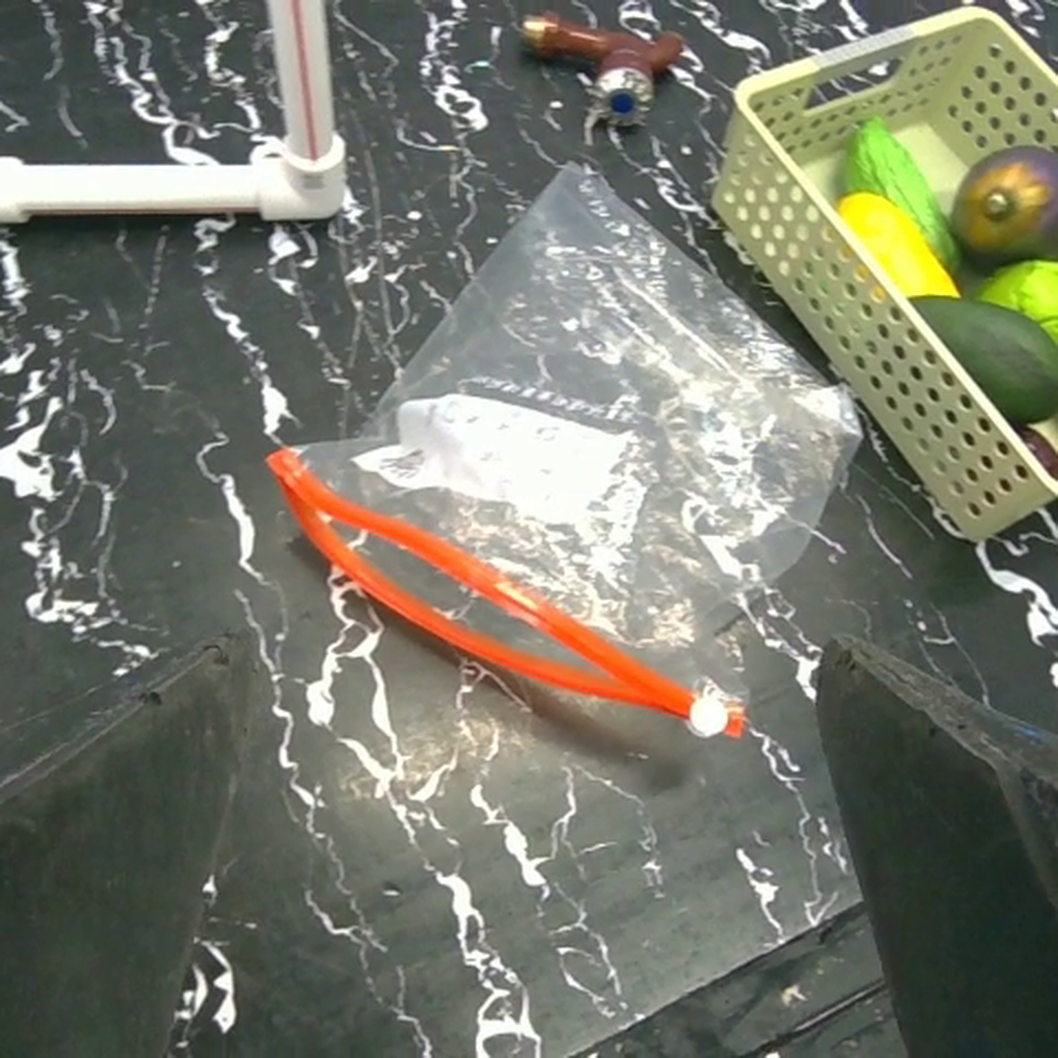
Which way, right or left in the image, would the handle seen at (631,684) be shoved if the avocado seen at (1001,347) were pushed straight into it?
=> Left.
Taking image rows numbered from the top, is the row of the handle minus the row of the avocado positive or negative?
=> Positive.
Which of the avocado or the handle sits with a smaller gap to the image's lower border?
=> The handle.
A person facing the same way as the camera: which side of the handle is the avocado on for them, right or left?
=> Right.
